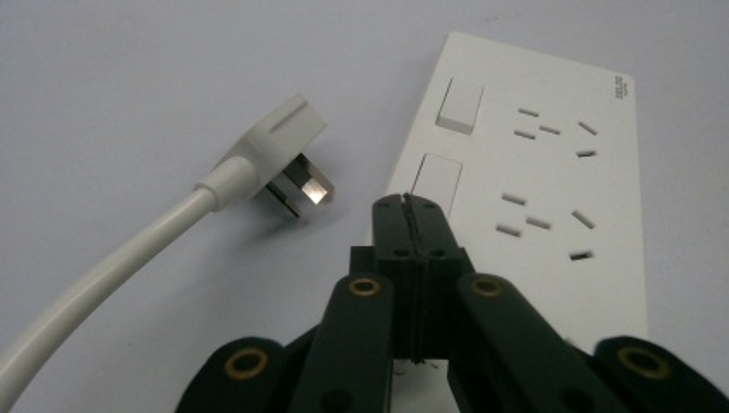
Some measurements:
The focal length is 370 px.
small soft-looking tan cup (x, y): Not visible
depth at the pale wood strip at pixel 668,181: No pale wood strip in view
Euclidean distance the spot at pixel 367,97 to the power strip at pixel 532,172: 8.9 cm
